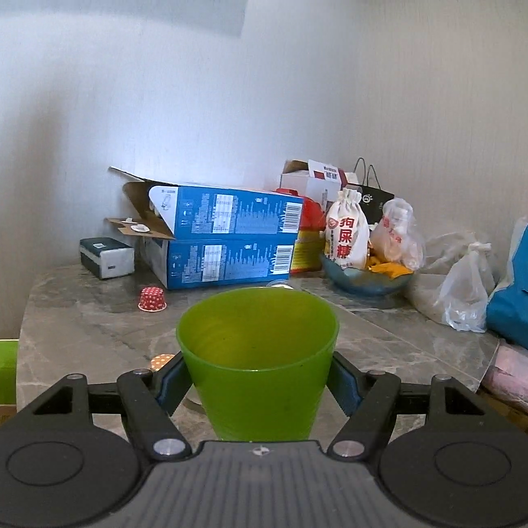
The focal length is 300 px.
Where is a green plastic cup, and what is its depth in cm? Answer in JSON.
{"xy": [257, 348], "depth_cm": 16.8}
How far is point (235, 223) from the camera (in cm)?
61.9
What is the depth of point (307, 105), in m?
0.93
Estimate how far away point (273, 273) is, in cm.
72.9
